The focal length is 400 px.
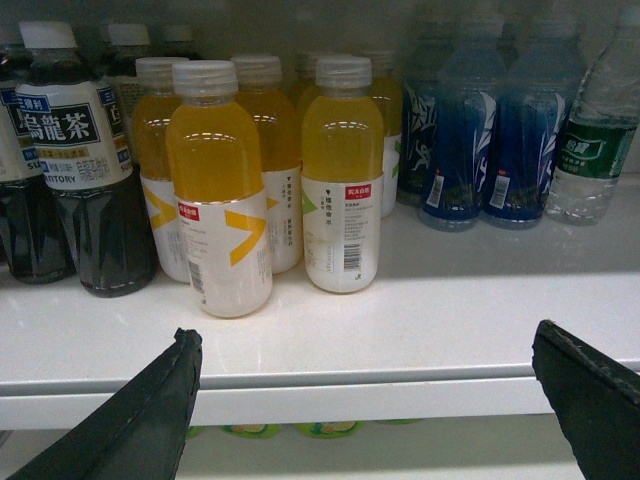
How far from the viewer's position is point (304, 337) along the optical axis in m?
0.302

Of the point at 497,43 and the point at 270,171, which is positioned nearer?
the point at 270,171

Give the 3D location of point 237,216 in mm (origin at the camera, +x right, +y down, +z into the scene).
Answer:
(-65, -21, 278)

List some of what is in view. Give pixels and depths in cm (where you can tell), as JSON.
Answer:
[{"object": "white shelf", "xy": [419, 300], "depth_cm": 34.2}, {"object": "water", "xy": [591, 136]}]

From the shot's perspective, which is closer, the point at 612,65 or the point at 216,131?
the point at 216,131

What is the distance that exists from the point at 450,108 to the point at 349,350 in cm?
26.6

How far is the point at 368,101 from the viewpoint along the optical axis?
0.954 feet

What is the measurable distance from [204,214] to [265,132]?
81mm

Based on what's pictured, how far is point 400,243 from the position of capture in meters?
0.431

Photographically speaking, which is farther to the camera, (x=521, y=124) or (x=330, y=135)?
(x=521, y=124)

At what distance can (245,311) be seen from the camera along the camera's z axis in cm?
31.6

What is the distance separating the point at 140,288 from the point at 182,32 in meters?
0.252

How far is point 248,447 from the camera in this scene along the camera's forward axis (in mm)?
448

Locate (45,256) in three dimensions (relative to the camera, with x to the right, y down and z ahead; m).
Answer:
(-0.251, 0.008, 0.349)

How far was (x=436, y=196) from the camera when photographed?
442mm

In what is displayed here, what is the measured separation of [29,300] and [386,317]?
30.3 cm

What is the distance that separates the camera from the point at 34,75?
26.0 cm

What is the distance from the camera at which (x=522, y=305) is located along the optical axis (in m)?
0.338
